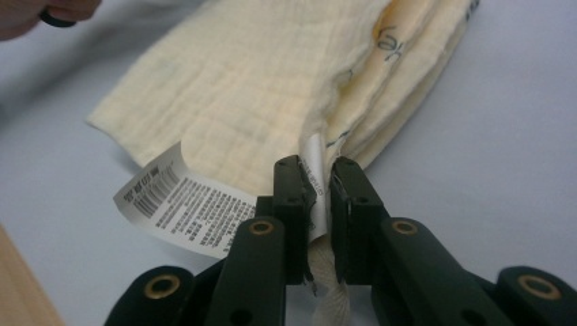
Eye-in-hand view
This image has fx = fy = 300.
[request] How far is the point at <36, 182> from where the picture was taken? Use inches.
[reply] 7.5
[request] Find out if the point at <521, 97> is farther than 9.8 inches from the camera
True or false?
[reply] false
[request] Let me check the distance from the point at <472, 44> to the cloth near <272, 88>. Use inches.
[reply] 3.9
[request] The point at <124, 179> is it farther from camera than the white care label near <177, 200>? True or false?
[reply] true
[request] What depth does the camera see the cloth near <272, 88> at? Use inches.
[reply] 6.8
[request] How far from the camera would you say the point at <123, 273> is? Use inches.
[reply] 5.6
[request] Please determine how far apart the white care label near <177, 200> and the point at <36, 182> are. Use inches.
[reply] 5.3
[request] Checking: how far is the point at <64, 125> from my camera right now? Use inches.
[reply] 8.2
